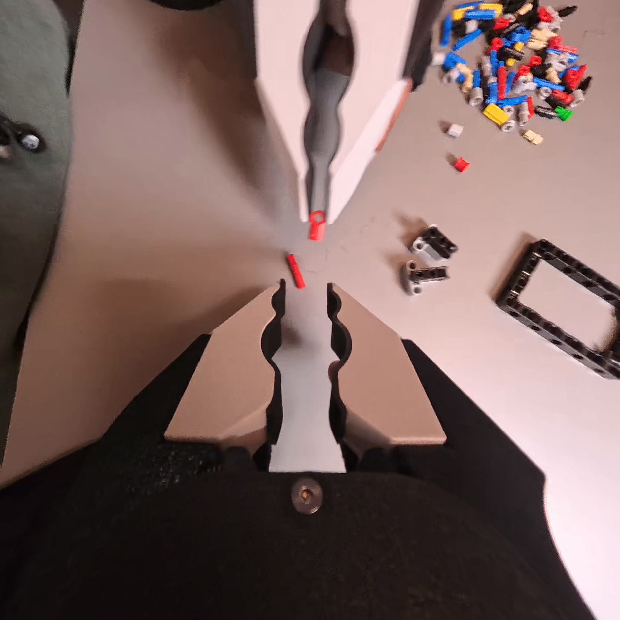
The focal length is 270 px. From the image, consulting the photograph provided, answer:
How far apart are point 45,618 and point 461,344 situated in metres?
0.197

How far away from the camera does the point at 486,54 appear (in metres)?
0.207

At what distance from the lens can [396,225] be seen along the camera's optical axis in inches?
7.32

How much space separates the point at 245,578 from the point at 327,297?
10.3cm

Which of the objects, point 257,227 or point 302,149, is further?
point 257,227

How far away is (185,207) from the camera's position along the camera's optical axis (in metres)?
0.181

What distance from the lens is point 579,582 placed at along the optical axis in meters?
0.160

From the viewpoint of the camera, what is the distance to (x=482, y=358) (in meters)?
0.176

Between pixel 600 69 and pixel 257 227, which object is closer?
pixel 257 227

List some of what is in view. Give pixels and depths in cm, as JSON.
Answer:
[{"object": "red connector", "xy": [317, 226], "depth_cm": 14.1}, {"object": "thin red pin", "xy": [295, 270], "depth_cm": 17.4}]

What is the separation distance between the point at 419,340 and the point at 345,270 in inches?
2.66

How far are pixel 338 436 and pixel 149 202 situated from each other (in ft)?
0.626

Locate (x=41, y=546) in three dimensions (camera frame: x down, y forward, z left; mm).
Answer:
(116, 131, 132)

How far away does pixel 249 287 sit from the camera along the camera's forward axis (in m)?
0.176

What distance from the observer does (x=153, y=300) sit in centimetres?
17.2

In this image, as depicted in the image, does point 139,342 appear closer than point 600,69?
Yes

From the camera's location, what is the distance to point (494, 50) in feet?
0.661

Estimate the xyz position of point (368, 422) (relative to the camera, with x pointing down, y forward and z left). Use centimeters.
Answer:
(2.8, 6.7, -1.5)
